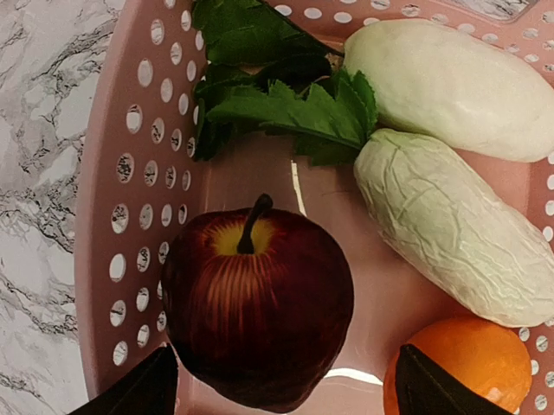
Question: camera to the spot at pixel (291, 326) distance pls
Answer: about 3 inches

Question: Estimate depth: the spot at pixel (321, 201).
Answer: about 6 inches

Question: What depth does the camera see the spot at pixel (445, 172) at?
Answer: about 4 inches

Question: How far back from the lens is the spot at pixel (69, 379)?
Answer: about 6 inches

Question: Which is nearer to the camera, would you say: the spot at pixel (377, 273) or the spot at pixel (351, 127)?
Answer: the spot at pixel (351, 127)

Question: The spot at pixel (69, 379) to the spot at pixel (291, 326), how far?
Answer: about 8 inches

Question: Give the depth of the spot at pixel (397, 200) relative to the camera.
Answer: about 4 inches

